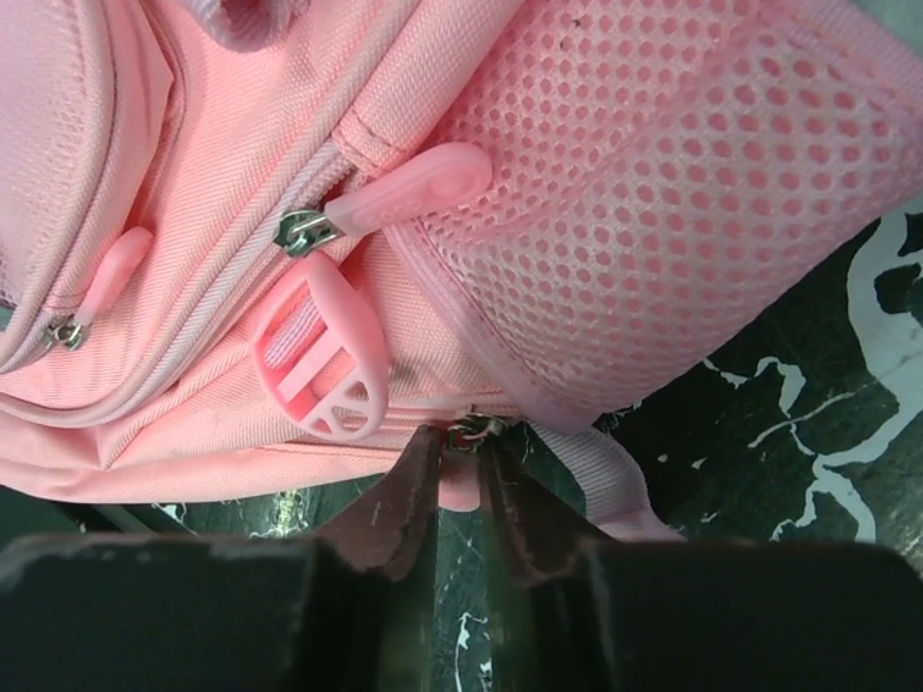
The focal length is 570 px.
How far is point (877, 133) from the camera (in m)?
0.080
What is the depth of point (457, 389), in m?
0.126
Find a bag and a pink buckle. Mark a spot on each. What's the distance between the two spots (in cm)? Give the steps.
Bag: at (306, 231), depth ≈ 11.2 cm
Pink buckle: at (354, 332), depth ≈ 12.0 cm
Difference across the image ≈ 2.1 cm
Depth difference = 12.0 - 11.2 = 0.8 cm
Distance = sqrt(difference across the image^2 + depth difference^2) = sqrt(2.1^2 + 0.8^2) = 2.2 cm
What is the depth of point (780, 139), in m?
0.084
